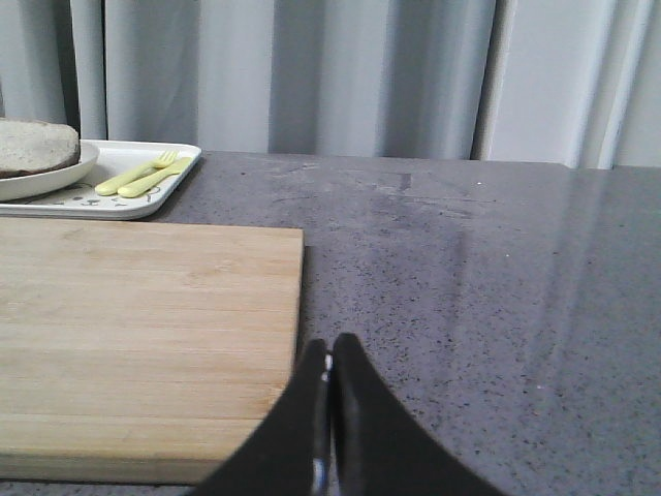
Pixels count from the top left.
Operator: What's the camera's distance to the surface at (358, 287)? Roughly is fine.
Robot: 36 centimeters
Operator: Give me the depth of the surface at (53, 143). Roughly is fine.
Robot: 51 centimeters
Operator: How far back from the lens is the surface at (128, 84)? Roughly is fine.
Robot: 71 centimeters
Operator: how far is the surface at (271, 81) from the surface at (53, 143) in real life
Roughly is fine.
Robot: 31 centimeters
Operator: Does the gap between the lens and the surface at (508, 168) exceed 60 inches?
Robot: No
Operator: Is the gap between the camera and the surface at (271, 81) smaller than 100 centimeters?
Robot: Yes
